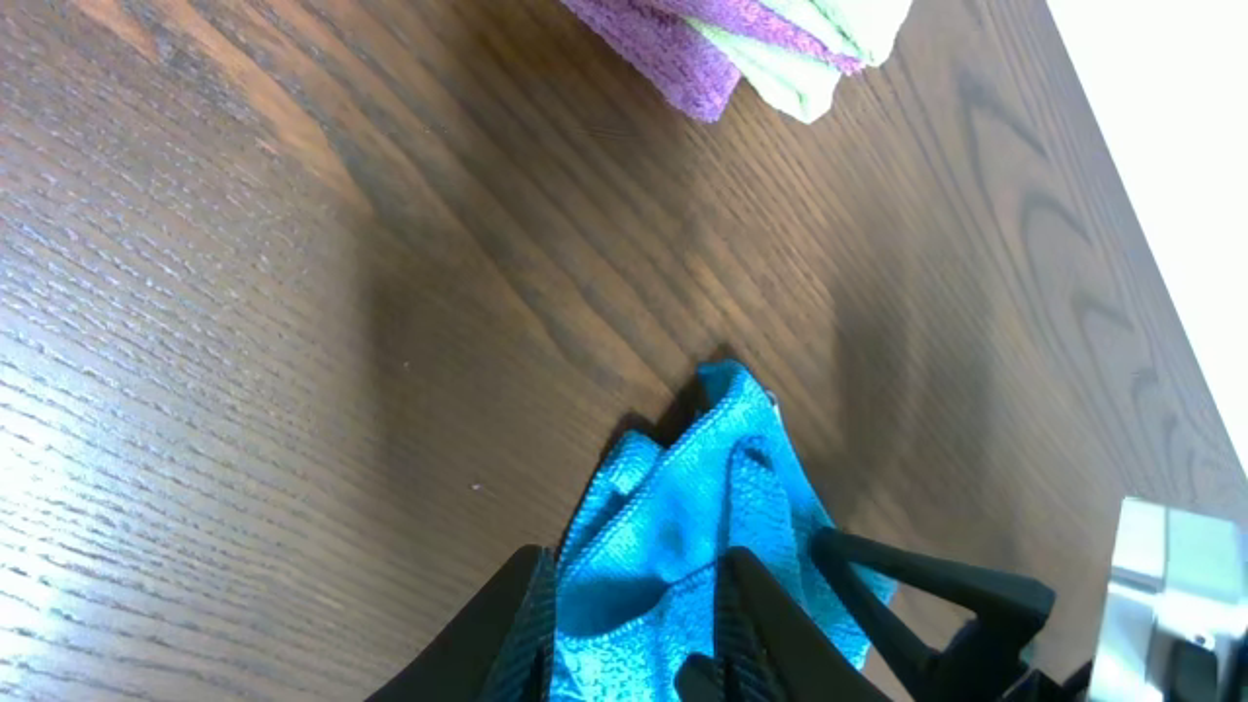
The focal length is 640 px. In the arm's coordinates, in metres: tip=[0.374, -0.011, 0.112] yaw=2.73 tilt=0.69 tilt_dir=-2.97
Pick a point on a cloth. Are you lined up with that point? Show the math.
Cloth: at (704, 496)
Spot straight below the gripper: (399, 429)
Error right in the image ≈ 0.114 m
Error up in the image ≈ -0.039 m
Image right, in the arm's axes = (cos(yaw), sin(yaw)) = (cos(2.73), sin(2.73)) = (-0.916, 0.400)
Image up, in the arm's axes = (-sin(yaw), cos(yaw)) = (-0.400, -0.916)
Move = error right × image right + error up × image up = 0.114 × (-0.916, 0.400) + (-0.039) × (-0.400, -0.916) = (-0.089, 0.081) m
Goal = tip + move = (0.374, -0.011) + (-0.089, 0.081) = (0.285, 0.070) m
Distance to move = √((-0.089)² + 0.081²) = 0.120 m
Lined up (within 0.02 m)? 0.120 ≥ 0.02, so no
